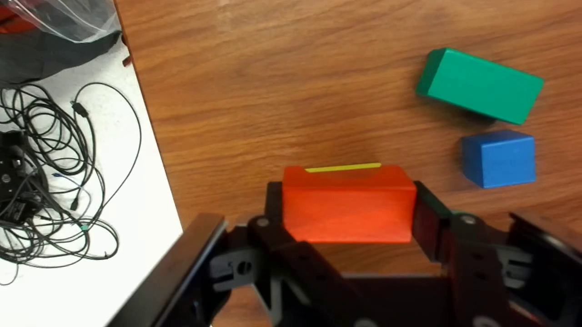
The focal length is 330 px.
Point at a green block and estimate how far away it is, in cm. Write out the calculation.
Pixel: (488, 87)
Opposite edges: (472, 110), (488, 60)
Apparent size = √((488 - 472)² + (110 - 60)²) = 52 px
Physical size ≈ 2.9 cm
Depth = focal length · physical size / apparent size = 330 · 2.9 / 52 = 18.4 cm
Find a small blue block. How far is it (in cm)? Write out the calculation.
Pixel: (498, 151)
Opposite edges: (495, 131), (502, 185)
Apparent size = √((502 - 495)² + (185 - 131)²) = 54 px
Physical size ≈ 3.6 cm
Depth = focal length · physical size / apparent size = 330 · 3.6 / 54 = 22.0 cm
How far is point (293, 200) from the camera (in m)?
0.154
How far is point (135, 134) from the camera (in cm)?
105.5
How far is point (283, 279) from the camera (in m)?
0.095
